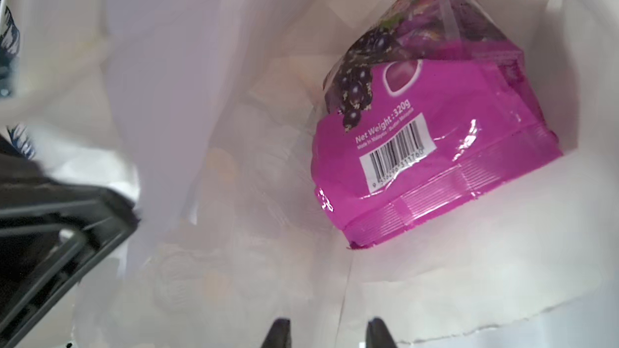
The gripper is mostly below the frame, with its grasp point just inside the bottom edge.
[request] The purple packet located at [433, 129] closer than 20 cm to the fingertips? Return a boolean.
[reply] true
